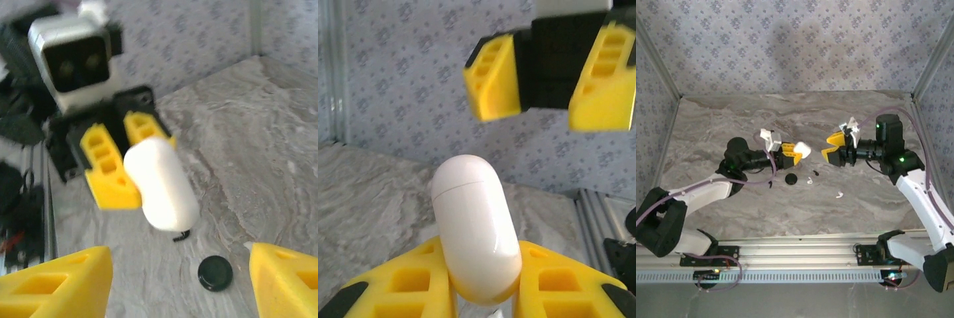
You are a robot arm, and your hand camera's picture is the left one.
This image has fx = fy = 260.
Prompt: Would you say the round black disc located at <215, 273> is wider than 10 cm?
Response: nope

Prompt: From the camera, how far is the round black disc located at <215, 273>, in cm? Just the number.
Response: 35.8

